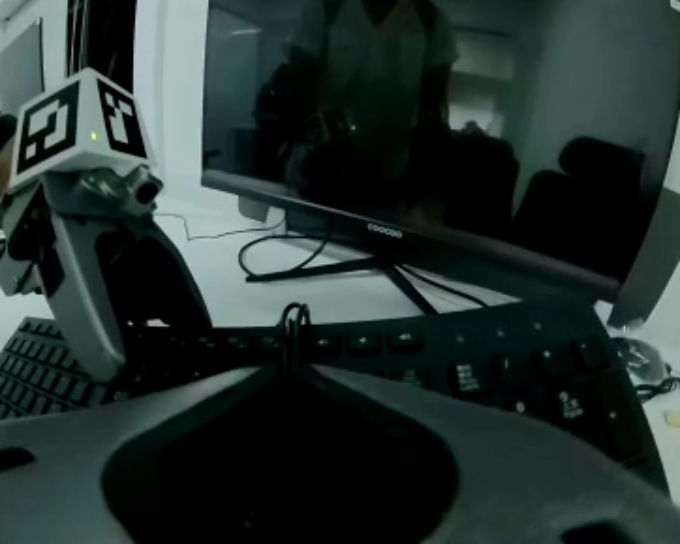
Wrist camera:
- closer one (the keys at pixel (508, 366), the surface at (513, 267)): the keys at pixel (508, 366)
